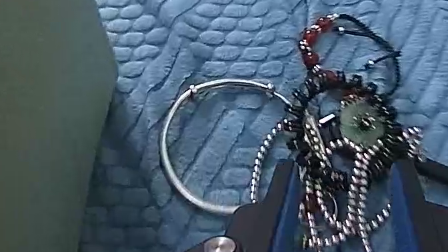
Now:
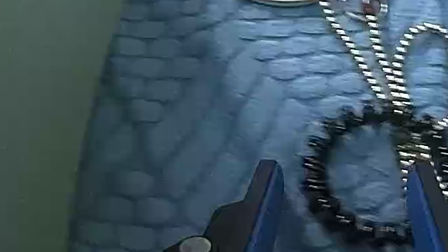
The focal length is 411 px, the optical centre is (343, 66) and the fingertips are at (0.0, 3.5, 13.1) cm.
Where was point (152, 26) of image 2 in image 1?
[113, 232]
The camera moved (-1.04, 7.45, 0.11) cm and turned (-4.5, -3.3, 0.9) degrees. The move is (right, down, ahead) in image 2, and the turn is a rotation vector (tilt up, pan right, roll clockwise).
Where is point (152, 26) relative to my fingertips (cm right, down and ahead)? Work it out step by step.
In image 1: (113, 232)
Lens distortion: too large to triangulate
Estimated depth ≈ 14.8 cm
Right of the camera ≈ -7.5 cm
Down from the camera ≈ -1.6 cm
From the fingertips = (right, down, depth) − fingertips = (-7.5, -1.6, 14.8) − (0.0, 3.5, 13.1) = (-7.5, -5.1, 1.7) cm
If I closed now, would that point be between the fingertips? no
